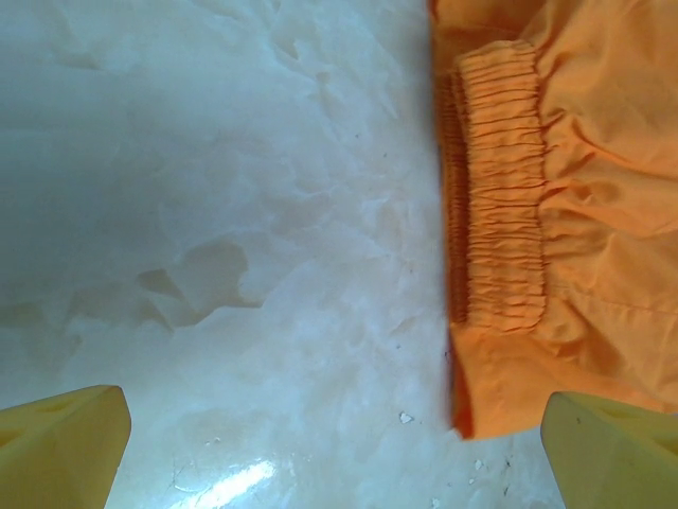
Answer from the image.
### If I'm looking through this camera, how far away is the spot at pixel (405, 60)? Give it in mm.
241

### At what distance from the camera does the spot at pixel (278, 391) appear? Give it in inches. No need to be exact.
6

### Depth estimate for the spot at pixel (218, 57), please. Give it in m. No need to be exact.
0.16

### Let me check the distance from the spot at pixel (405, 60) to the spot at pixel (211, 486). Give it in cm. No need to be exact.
23

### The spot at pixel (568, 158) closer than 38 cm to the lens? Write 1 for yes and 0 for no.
1

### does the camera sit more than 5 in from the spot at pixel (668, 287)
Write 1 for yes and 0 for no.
1

